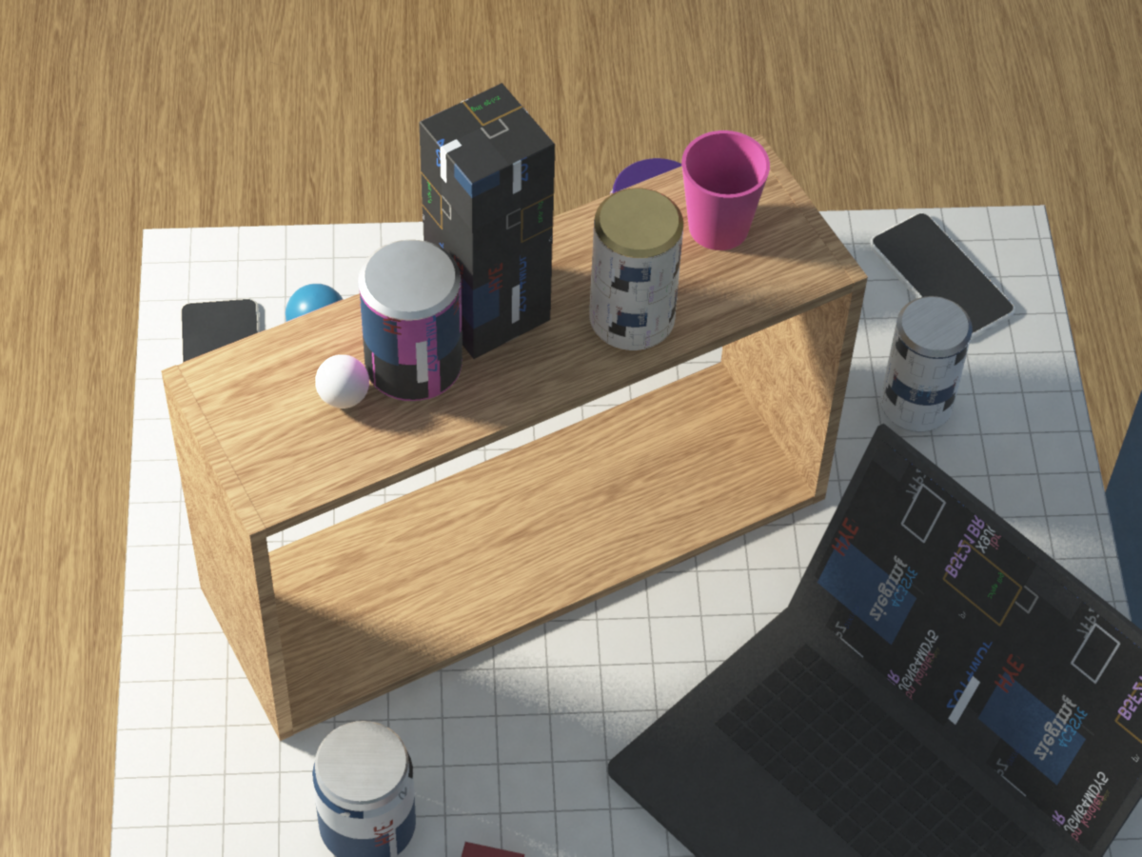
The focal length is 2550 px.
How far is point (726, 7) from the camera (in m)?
3.600
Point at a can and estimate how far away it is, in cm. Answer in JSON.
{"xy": [411, 320], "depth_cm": 183.5}
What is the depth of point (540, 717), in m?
2.130
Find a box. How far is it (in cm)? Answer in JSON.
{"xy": [491, 212], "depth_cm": 181.7}
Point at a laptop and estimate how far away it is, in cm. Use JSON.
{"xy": [909, 696], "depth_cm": 212.5}
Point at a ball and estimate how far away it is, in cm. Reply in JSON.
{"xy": [342, 381], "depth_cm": 188.8}
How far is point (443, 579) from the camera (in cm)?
219.0
